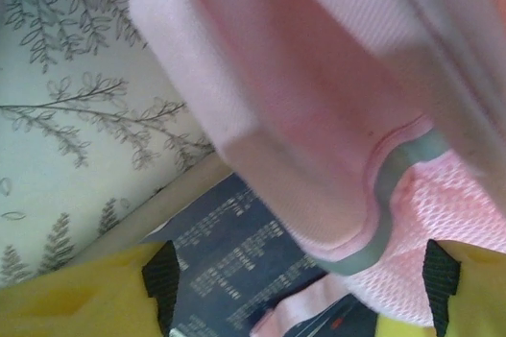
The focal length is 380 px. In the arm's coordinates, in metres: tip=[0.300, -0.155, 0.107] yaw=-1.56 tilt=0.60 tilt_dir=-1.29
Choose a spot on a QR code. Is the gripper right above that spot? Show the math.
QR code: at (177, 336)
Where the gripper would land: (186, 148)
Gap right in the picture ~ -0.018 m
Gap up in the picture ~ -0.089 m
Picture right, in the arm's axes = (cos(yaw), sin(yaw)) = (cos(-1.56), sin(-1.56)) = (0.011, -1.000)
Picture up, in the arm's axes = (-sin(yaw), cos(yaw)) = (1.000, 0.011)
Move = gap right * picture right + gap up * picture up = -0.018 * (0.011, -1.000) + (-0.089) * (1.000, 0.011) = (-0.089, 0.017) m
Goal = tip + move = (0.300, -0.155) + (-0.089, 0.017) = (0.211, -0.138) m
Distance to move = sqrt((-0.089)**2 + 0.017**2) = 0.091 m
Lined up (within 0.02 m)? 0.091 >= 0.02, so no
